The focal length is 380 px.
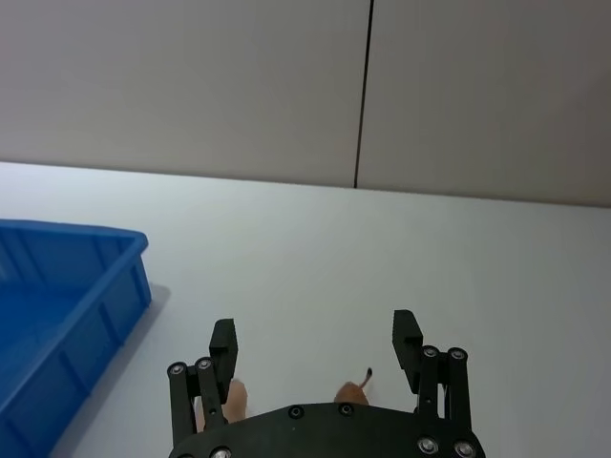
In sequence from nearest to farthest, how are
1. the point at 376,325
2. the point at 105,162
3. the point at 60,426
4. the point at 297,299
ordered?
the point at 60,426
the point at 376,325
the point at 297,299
the point at 105,162

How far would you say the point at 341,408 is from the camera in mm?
111

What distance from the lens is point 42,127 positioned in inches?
22.41

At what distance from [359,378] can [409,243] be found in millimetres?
193

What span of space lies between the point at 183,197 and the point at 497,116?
42.7 centimetres

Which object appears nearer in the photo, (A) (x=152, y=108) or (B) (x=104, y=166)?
(A) (x=152, y=108)

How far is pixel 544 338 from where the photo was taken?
1.097 feet

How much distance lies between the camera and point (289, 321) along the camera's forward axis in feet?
1.145

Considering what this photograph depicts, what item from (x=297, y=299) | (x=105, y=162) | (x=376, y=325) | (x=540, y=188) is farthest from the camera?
(x=105, y=162)

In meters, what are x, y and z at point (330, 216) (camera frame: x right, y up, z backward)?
(0.035, 0.017, -0.487)

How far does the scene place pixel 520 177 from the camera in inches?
20.28

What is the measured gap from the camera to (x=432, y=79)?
461 mm

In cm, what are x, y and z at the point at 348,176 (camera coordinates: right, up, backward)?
(6.6, 7.9, -55.4)

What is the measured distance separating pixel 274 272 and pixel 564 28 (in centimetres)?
41.3

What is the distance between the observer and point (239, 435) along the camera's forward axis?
0.343ft

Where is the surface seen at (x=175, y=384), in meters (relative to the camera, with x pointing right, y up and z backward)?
(-0.049, -0.059, -0.142)

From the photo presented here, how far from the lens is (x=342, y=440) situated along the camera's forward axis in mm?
101

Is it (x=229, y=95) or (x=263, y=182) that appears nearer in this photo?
(x=229, y=95)

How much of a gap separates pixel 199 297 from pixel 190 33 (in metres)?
0.334

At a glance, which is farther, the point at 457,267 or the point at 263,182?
the point at 263,182

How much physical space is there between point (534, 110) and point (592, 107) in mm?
63

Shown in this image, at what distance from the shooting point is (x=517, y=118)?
470 millimetres

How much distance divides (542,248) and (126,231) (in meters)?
0.447
